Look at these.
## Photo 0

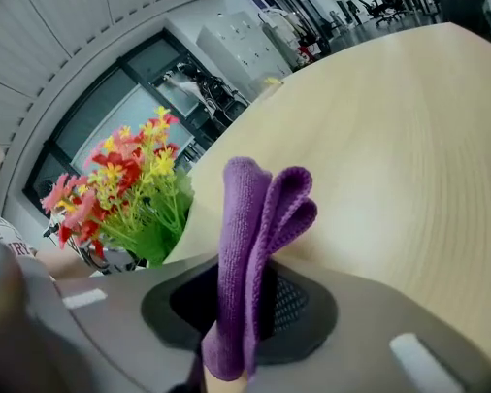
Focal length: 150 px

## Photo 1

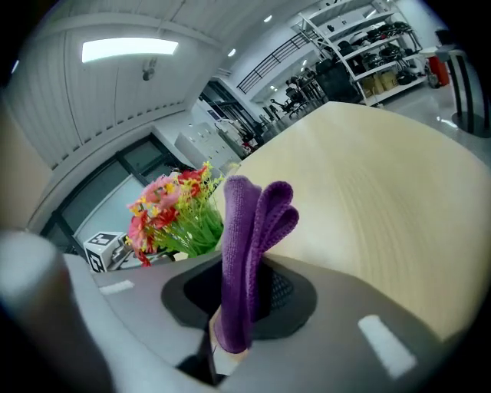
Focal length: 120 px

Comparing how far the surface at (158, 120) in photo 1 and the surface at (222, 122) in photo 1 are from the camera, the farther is the surface at (222, 122) in photo 1.
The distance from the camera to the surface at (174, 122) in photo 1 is 2.45 m.
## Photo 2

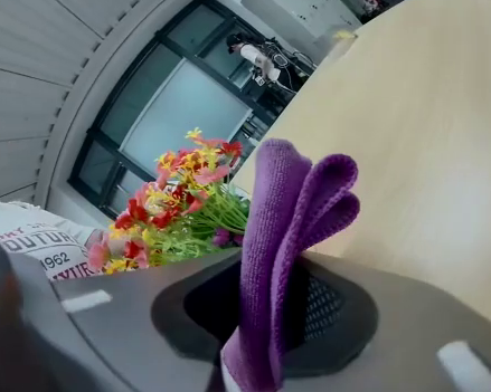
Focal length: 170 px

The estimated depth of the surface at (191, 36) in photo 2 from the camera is 1.82 m.
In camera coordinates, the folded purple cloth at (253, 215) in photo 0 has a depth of 0.08 m.
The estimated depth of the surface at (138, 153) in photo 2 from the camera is 2.33 m.
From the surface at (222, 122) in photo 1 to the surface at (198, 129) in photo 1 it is 1.25 m.
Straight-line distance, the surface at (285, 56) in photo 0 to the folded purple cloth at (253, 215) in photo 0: 3.20 m.
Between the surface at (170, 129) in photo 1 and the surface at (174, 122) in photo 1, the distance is 0.34 m.
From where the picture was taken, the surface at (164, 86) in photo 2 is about 2.02 m away.
